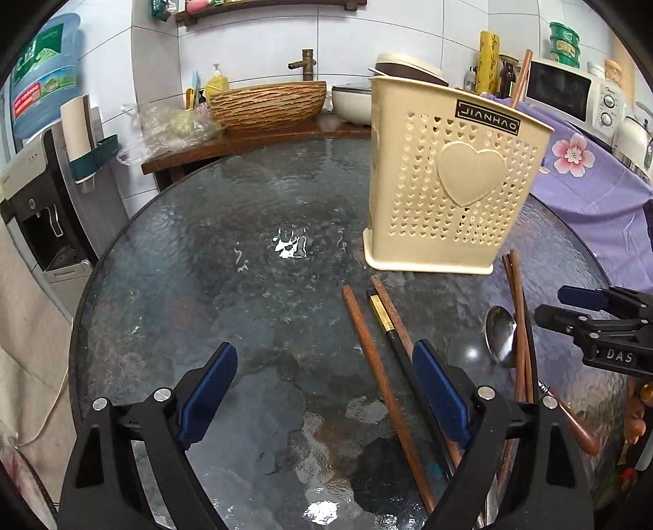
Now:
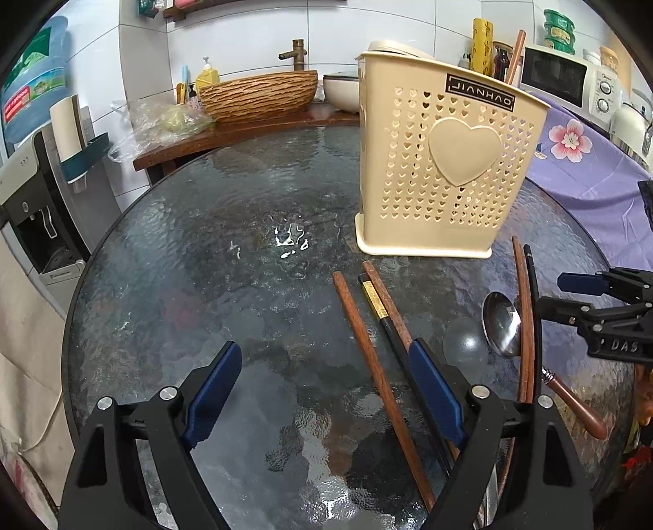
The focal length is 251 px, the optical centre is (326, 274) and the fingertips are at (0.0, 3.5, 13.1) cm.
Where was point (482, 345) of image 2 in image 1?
[483, 355]
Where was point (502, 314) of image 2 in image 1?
[502, 327]
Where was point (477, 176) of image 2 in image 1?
[481, 197]
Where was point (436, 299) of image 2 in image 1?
[439, 313]
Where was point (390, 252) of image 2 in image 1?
[397, 267]
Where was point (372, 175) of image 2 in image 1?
[381, 195]
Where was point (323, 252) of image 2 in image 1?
[332, 266]
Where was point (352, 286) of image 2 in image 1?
[360, 299]
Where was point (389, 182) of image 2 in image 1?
[398, 201]
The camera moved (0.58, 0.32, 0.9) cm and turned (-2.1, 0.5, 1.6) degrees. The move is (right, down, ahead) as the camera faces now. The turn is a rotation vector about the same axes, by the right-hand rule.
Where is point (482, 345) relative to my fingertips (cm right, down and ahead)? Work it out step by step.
Match in image 1: (483, 355)
Lens distortion: too large to triangulate
Depth by eye ≈ 14.7 cm
Right of the camera ≈ 11.0 cm
Down from the camera ≈ 5.0 cm
From the fingertips = (right, down, depth) - fingertips = (11.0, 5.0, 14.7) - (0.0, 3.5, 13.1) = (11.0, 1.5, 1.6) cm
Between the fingers? no
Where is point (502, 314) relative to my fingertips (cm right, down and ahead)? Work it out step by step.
Match in image 1: (502, 327)
Lens distortion: too large to triangulate
Depth by eye ≈ 14.1 cm
Right of the camera ≈ 12.2 cm
Down from the camera ≈ 2.8 cm
From the fingertips = (right, down, depth) - fingertips = (12.2, 2.8, 14.1) - (0.0, 3.5, 13.1) = (12.2, -0.7, 1.0) cm
Between the fingers? no
